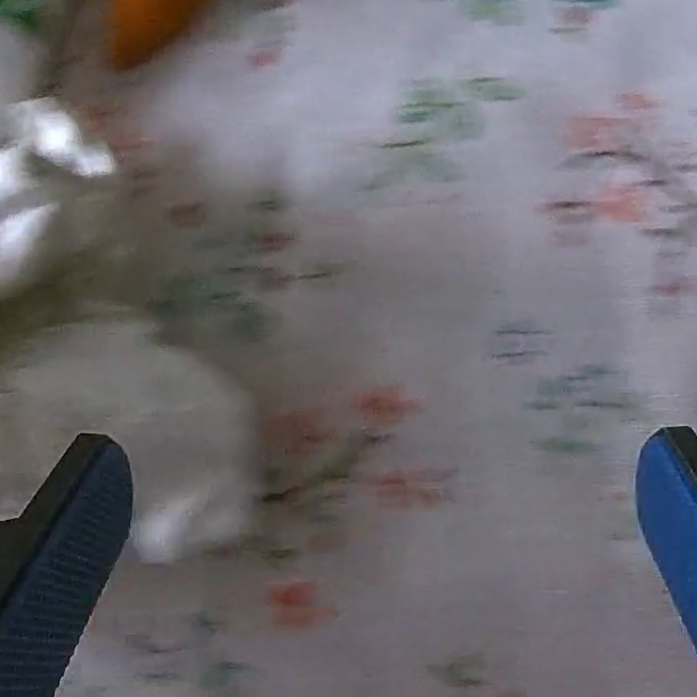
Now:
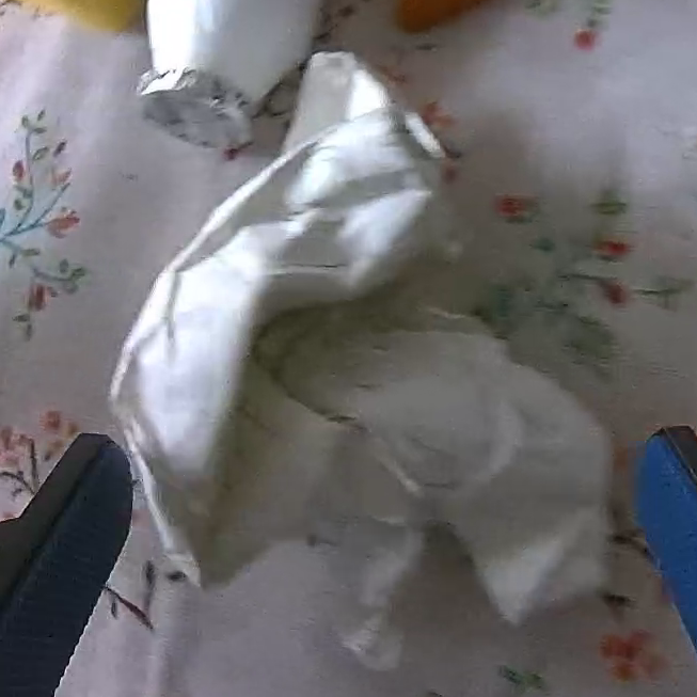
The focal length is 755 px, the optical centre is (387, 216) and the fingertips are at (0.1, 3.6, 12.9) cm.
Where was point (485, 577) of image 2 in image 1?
[135, 530]
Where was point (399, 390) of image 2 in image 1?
[42, 368]
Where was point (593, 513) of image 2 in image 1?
[230, 472]
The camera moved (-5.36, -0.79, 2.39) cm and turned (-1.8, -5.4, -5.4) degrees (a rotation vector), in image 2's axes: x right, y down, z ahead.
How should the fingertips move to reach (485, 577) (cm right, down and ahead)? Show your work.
Same point in image 1: (135, 530)
Lens distortion: too large to triangulate
Estimated depth ≈ 11.2 cm
Right of the camera ≈ 1.6 cm
Down from the camera ≈ 5.9 cm
From the fingertips = (right, down, depth) - fingertips = (1.6, 5.9, 11.2) - (0.1, 3.6, 12.9) = (1.5, 2.3, -1.7) cm
Would closing now pinch that exact spot? maybe
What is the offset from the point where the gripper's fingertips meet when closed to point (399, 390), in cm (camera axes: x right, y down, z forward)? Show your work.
Same point in image 1: (42, 368)
Lens distortion: too large to triangulate
Estimated depth ≈ 10.4 cm
Right of the camera = (x - centre x) × depth / focal length = (399 - 387) × 10.4 / 755 = 0.2 cm
Down from the camera = (y - centre y) × depth / focal length = (390 - 216) × 10.4 / 755 = 2.4 cm
From the fingertips = (right, down, depth) - fingertips = (0.2, 2.4, 10.4) - (0.1, 3.6, 12.9) = (0.1, -1.2, -2.5) cm
Would closing now pinch that exact spot? no
